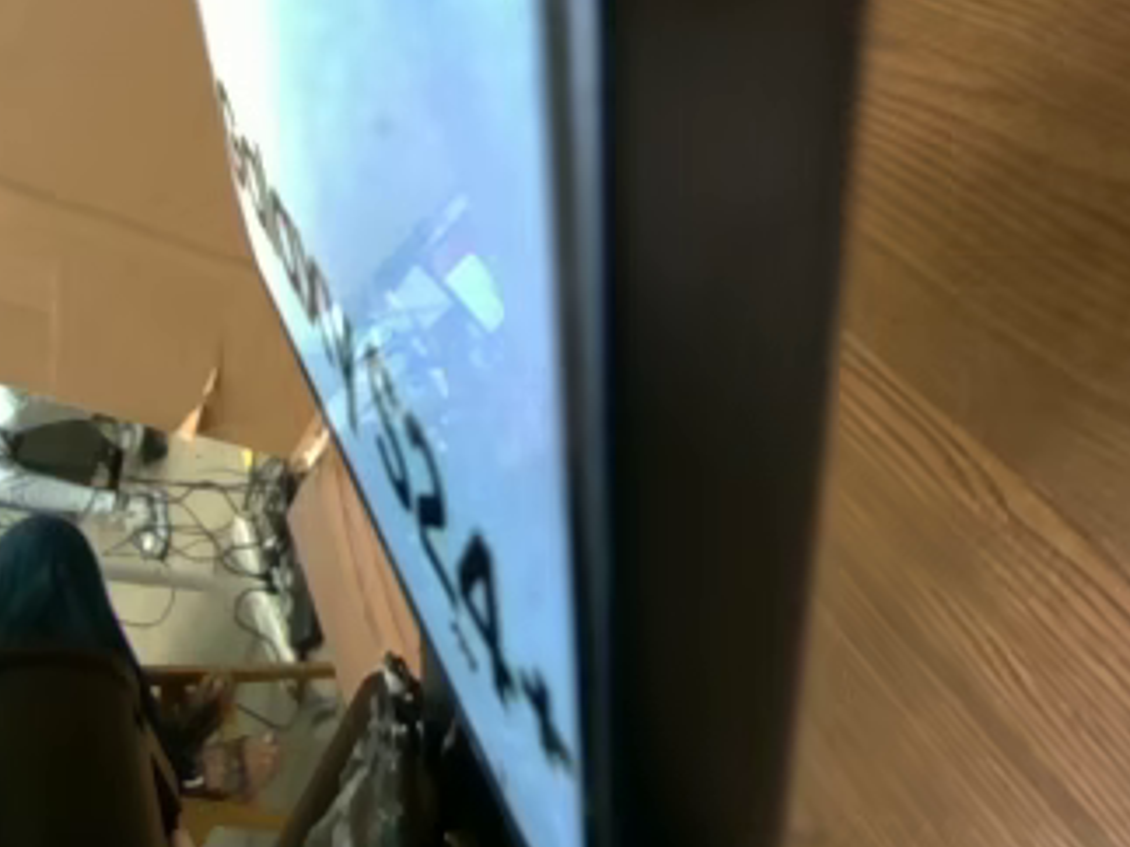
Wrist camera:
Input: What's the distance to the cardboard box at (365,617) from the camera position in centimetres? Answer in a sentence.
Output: The camera is separated from the cardboard box at (365,617) by 79 centimetres.
